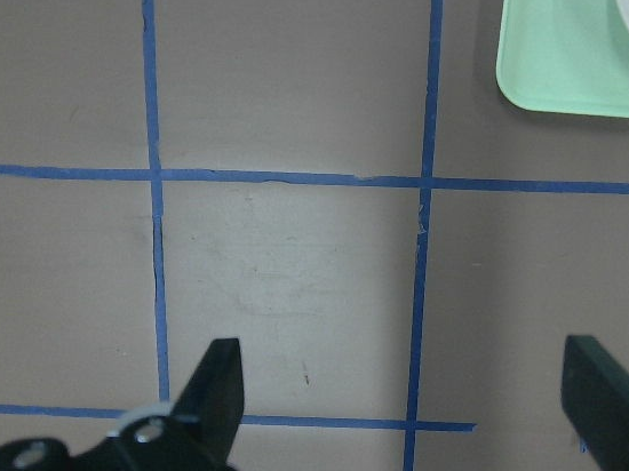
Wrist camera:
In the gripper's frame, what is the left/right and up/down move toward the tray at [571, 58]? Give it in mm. Right by 157 mm and up by 113 mm.
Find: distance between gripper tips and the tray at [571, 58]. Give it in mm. About 379 mm.
